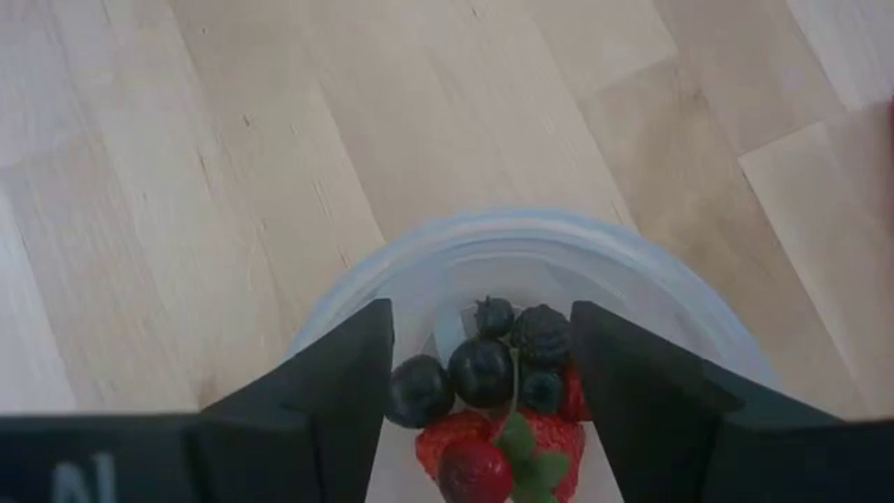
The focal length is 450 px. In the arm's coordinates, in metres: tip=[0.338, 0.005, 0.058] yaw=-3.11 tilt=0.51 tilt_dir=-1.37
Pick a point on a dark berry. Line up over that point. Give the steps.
Dark berry: at (497, 323)
Going straight down, the gripper lands at: (491, 323)
Error right in the image ≈ 0.002 m
Error up in the image ≈ 0.000 m
Image right, in the arm's axes = (cos(yaw), sin(yaw)) = (cos(-3.11), sin(-3.11)) = (-1.000, -0.032)
Image up, in the arm's axes = (-sin(yaw), cos(yaw)) = (0.032, -1.000)
Move = error right * image right + error up * image up = 0.002 * (-1.000, -0.032) + 0.000 * (0.032, -1.000) = (-0.002, 0.000) m
Goal = tip + move = (0.338, 0.005) + (-0.002, 0.000) = (0.336, 0.005) m
Distance to move = sqrt((-0.002)^2 + 0.000^2) = 0.002 m
Lined up before the move (within 0.02 m)? 0.002 < 0.02, so yes
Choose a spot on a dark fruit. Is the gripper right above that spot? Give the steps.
Dark fruit: at (421, 390)
Going straight down, the gripper lands at: (491, 323)
Error right in the image ≈ -0.023 m
Error up in the image ≈ -0.021 m
Image right, in the arm's axes = (cos(yaw), sin(yaw)) = (cos(-3.11), sin(-3.11)) = (-1.000, -0.032)
Image up, in the arm's axes = (-sin(yaw), cos(yaw)) = (0.032, -1.000)
Move = error right * image right + error up * image up = -0.023 * (-1.000, -0.032) + (-0.021) * (0.032, -1.000) = (0.022, 0.022) m
Goal = tip + move = (0.338, 0.005) + (0.022, 0.022) = (0.360, 0.027) m
Distance to move = sqrt(0.022^2 + 0.022^2) = 0.031 m
Lined up (within 0.02 m)? 0.031 >= 0.02, so no
